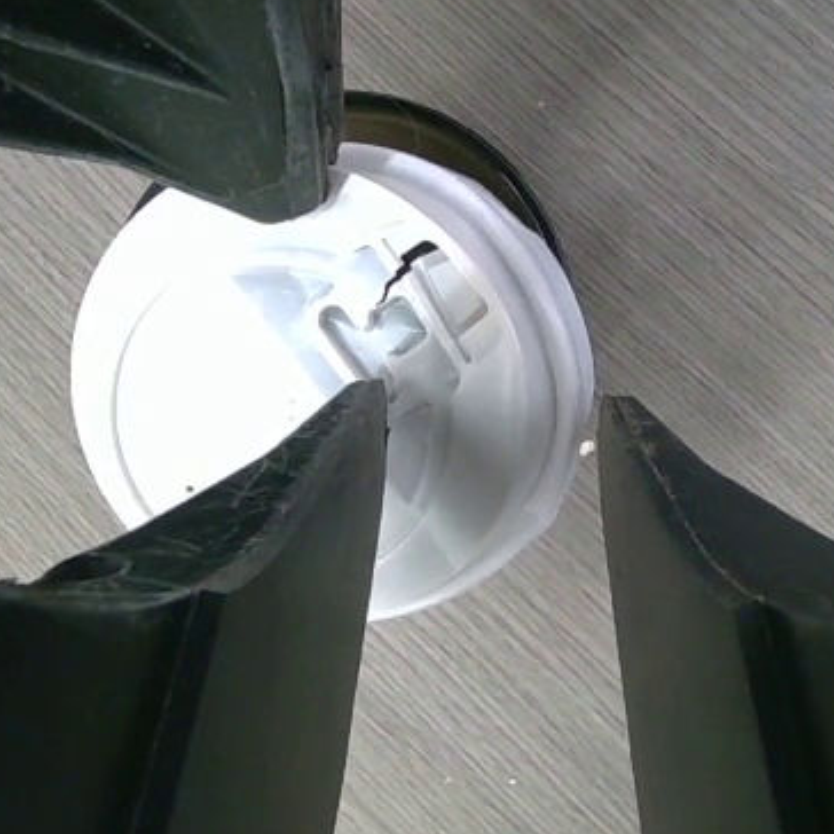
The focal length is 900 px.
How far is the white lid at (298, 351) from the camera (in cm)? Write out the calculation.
Physical span ≈ 8.9 cm
Opposite edges: (95, 274), (577, 458)
Span in the image = √((577 - 95)² + (458 - 274)²) = 516 px
Depth = focal length · physical span / span in the image = 900 · 8.9 / 516 = 15.5 cm
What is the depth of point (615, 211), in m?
0.25
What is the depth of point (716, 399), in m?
0.24
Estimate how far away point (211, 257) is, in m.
0.15
